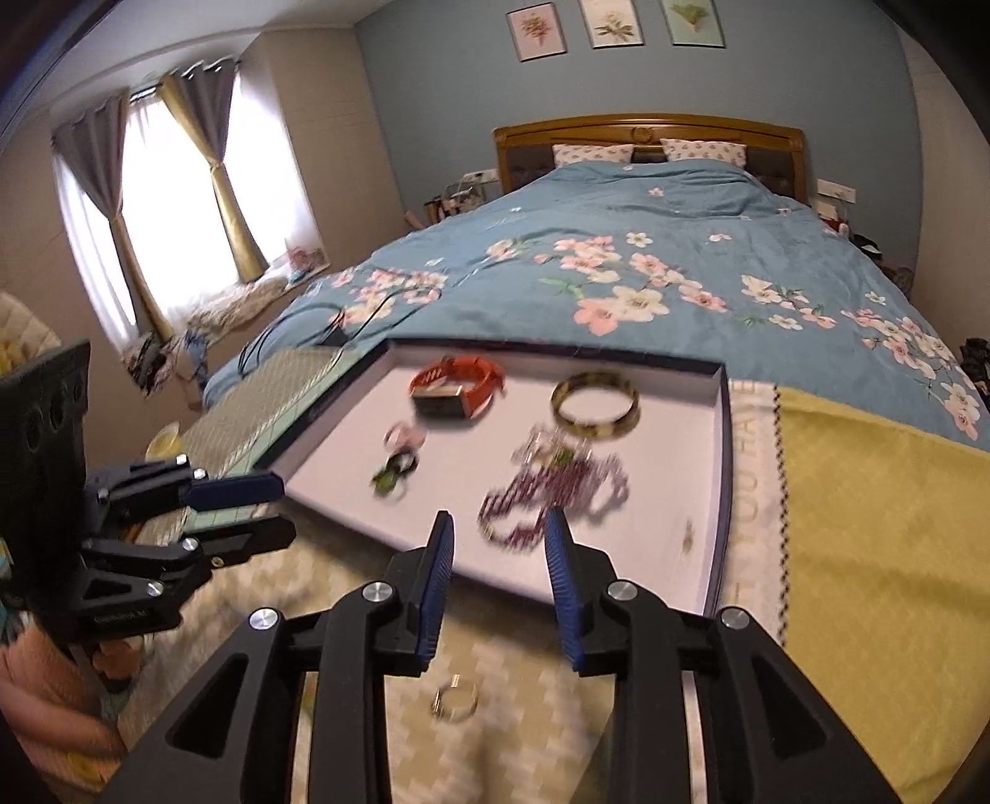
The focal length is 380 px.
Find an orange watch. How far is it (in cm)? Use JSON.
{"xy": [434, 394], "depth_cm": 27.3}
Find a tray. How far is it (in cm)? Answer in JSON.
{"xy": [665, 540], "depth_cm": 17.9}
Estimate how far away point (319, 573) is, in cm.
20.3
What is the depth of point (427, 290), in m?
0.856
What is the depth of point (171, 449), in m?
0.312
